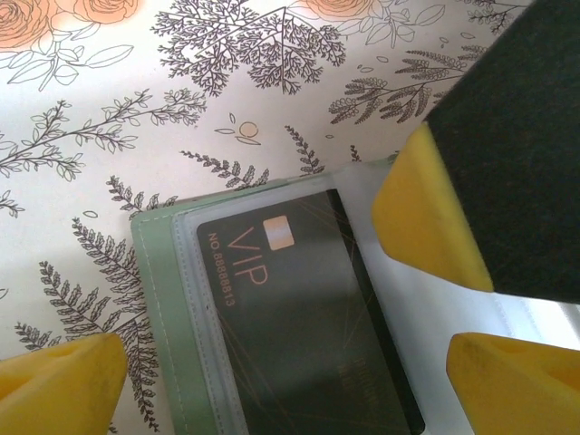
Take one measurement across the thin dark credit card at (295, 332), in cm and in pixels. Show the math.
Actual size ≈ 5.2 cm
Opposite edges: (228, 350), (379, 310)
Size in the image = √((379 − 228)² + (350 − 310)²) = 156 px
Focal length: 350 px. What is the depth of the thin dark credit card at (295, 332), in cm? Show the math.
Distance from the camera = focal length × actual size ÷ size in the image = 350 × 5.2 ÷ 156 = 11.7 cm
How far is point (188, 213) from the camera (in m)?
0.121
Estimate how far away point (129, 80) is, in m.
0.146
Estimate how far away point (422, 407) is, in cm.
11.4
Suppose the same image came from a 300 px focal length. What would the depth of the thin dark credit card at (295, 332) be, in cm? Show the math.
Distance from the camera = focal length × actual size ÷ size in the image = 300 × 5.2 ÷ 156 = 10.0 cm
